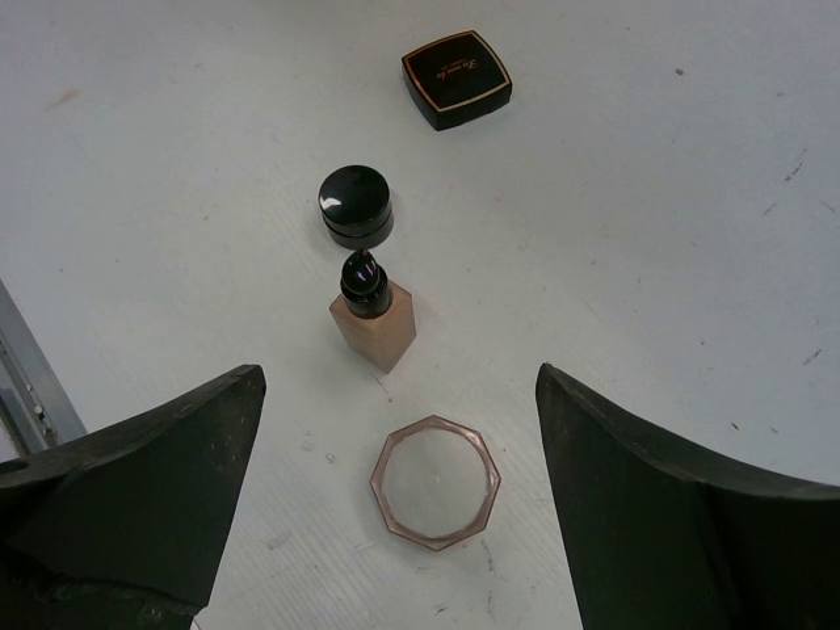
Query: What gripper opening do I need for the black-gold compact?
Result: 3 inches
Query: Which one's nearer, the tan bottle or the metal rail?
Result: The tan bottle
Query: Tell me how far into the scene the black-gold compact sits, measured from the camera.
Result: 15 inches
